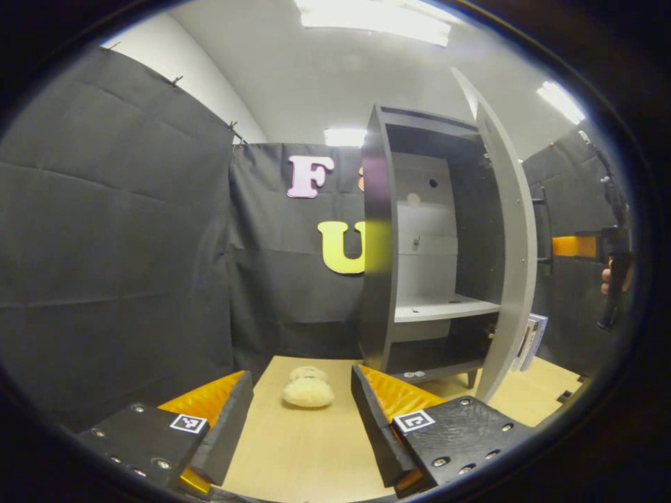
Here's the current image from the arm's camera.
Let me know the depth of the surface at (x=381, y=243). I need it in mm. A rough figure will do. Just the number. 609
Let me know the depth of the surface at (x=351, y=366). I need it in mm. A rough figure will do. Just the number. 804
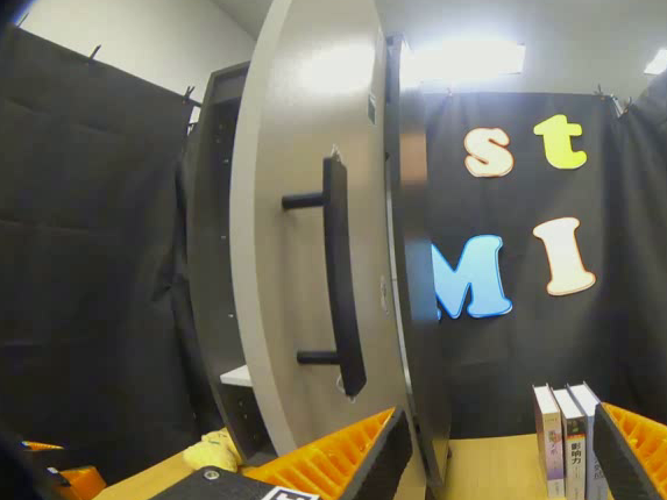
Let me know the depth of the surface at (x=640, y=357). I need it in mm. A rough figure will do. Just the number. 289
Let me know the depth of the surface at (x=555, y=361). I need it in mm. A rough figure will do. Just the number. 347
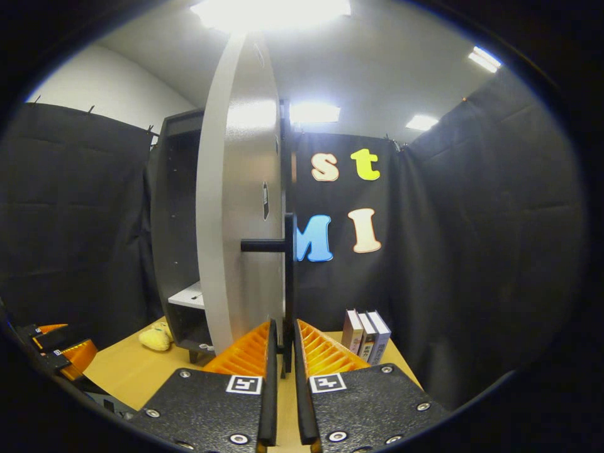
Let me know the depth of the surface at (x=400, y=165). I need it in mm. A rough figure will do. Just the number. 436
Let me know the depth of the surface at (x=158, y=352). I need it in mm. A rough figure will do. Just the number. 192
